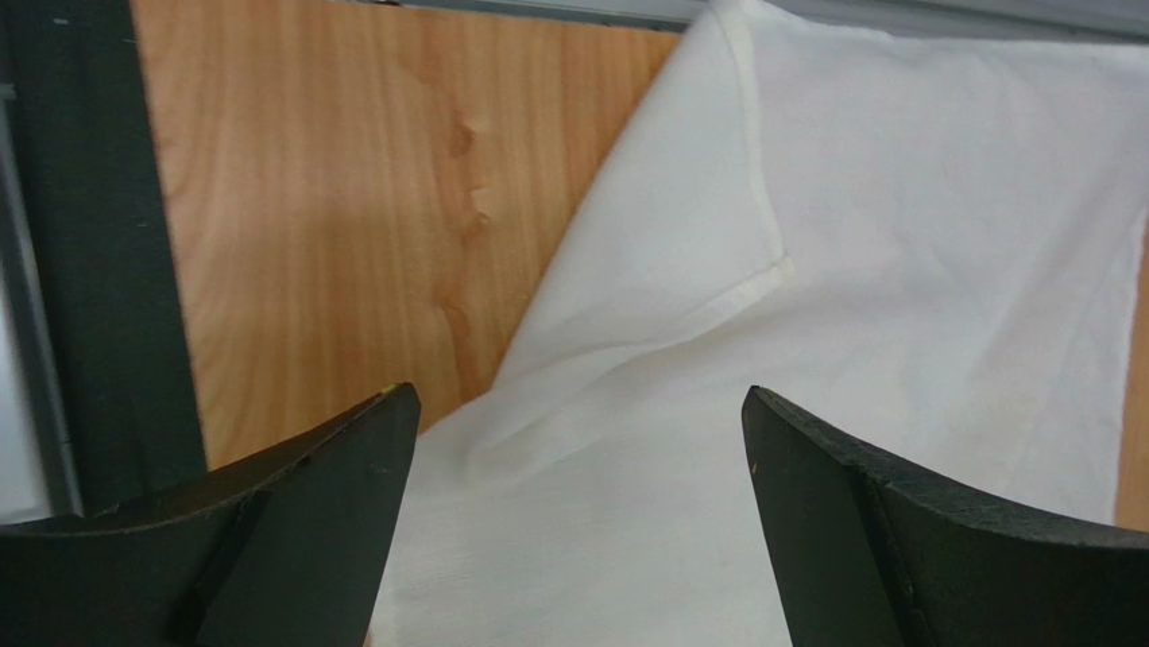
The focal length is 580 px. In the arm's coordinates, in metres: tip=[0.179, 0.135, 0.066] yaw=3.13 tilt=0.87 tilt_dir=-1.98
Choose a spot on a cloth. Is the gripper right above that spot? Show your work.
Cloth: at (851, 243)
Where the gripper would land: (503, 363)
Gap right in the picture: about 0.167 m
Gap up in the picture: about 0.048 m
Picture right, in the arm's axes = (cos(yaw), sin(yaw)) = (cos(3.13), sin(3.13)) = (-1.000, 0.012)
Picture up, in the arm's axes = (-sin(yaw), cos(yaw)) = (-0.012, -1.000)
Move = gap right * picture right + gap up * picture up = 0.167 * (-1.000, 0.012) + 0.048 * (-0.012, -1.000) = (-0.168, -0.046) m
New position = tip + move = (0.179, 0.135) + (-0.168, -0.046) = (0.011, 0.089) m
Length of the move = sqrt((-0.168)^2 + (-0.046)^2) = 0.174 m
Lined up (within 0.02 m)? 0.174 >= 0.02, so no
